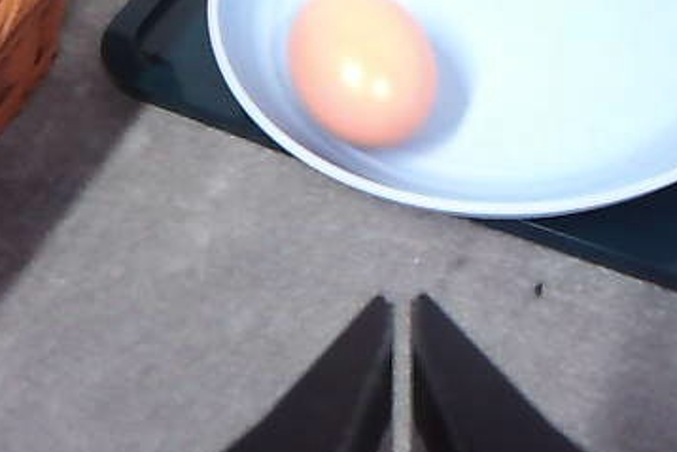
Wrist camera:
[INFO] the egg grip opening: 0.051 metres
